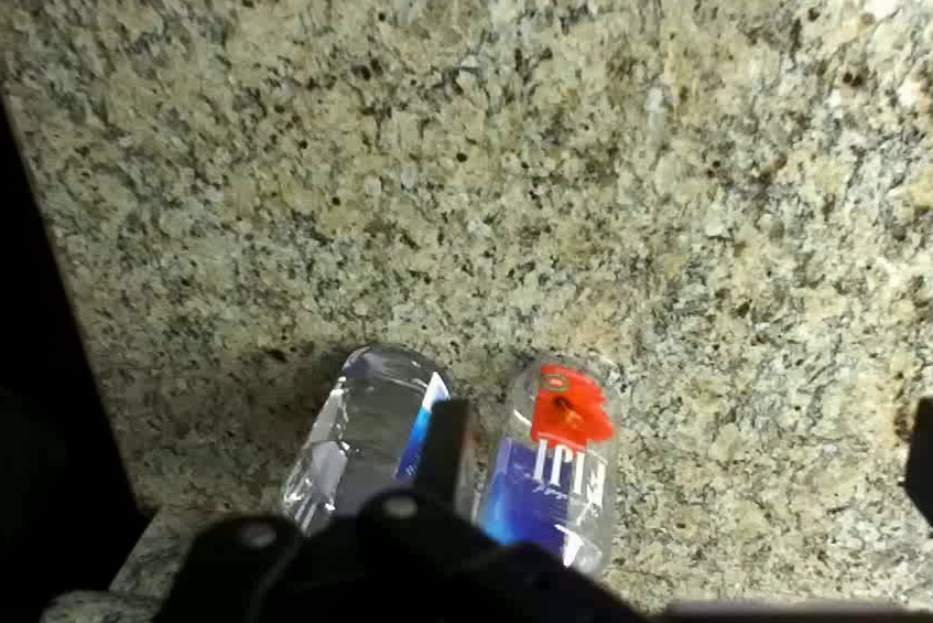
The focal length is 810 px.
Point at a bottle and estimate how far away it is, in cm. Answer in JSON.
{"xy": [543, 504], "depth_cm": 39.1}
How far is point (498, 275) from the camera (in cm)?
44.5
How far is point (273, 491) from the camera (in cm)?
57.5
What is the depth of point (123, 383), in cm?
52.6
